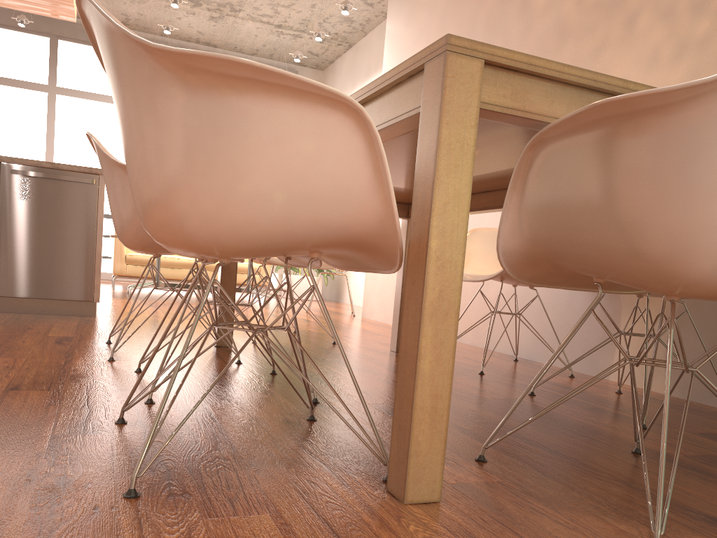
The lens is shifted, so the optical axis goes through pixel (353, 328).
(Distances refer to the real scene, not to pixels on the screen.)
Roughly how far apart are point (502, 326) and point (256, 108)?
2.92 meters

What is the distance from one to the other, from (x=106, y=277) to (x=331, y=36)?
4.42 metres

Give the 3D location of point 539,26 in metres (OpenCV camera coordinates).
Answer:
(1.06, -1.72, 3.52)

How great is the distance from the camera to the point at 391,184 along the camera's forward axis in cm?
108

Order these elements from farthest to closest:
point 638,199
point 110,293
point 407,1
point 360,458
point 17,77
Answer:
point 17,77 > point 110,293 > point 407,1 > point 360,458 > point 638,199

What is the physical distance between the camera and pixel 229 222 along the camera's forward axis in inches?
42.8

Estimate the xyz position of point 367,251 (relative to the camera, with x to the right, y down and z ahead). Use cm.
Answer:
(3, -15, 122)

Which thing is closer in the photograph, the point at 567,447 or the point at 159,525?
the point at 159,525

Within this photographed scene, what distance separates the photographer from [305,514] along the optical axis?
3.35 ft

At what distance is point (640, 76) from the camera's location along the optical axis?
9.29 feet

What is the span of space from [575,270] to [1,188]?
342 centimetres

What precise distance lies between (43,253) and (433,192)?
327 cm

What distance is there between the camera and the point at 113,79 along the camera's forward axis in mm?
1126

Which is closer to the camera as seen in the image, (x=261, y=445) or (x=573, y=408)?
(x=261, y=445)

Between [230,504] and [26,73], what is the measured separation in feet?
28.6

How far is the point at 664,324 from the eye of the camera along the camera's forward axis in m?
1.14

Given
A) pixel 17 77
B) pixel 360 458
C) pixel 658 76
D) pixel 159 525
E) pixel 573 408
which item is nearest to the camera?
pixel 159 525

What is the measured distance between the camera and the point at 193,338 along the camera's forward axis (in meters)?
3.19

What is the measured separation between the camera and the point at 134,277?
696 cm

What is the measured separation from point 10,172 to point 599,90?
3423mm

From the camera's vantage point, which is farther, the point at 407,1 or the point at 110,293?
the point at 110,293

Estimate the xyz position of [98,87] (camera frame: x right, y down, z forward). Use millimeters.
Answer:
(-3405, -3222, 8237)

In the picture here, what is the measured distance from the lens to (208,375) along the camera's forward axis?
219cm
